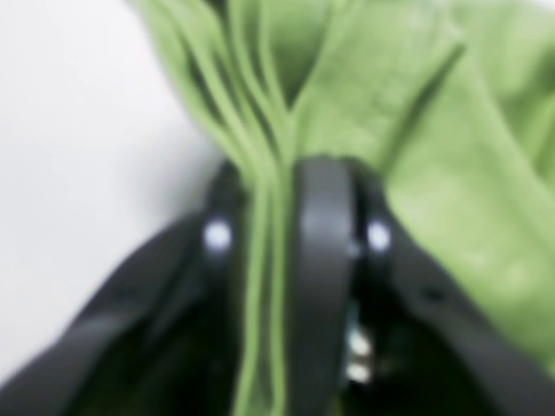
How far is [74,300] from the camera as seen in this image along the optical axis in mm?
170

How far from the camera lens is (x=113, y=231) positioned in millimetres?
168

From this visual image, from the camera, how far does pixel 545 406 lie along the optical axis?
66mm

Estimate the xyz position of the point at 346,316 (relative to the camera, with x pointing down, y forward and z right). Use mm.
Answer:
(18, 99, 11)

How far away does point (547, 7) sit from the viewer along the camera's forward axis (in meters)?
0.153

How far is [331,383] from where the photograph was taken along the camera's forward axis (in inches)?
4.01

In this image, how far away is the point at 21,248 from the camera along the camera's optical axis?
0.563ft

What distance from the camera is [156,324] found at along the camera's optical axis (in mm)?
86

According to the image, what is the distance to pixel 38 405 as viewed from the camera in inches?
2.60

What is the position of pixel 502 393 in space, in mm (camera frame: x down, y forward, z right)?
(20, 67, 25)

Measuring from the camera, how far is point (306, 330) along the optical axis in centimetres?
9.8
